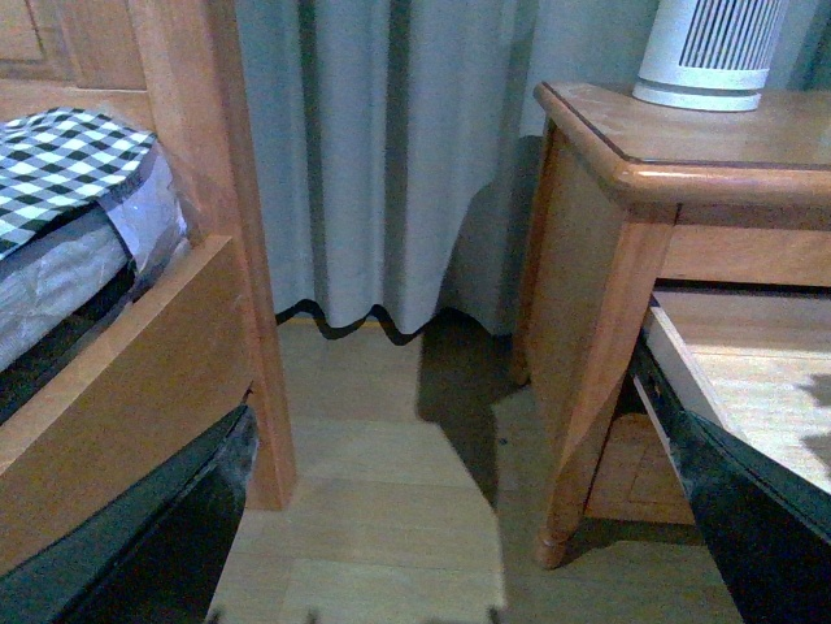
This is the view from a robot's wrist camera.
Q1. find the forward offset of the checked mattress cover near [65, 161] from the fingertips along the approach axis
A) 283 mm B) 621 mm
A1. A) 283 mm

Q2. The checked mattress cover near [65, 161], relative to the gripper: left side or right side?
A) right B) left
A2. B) left

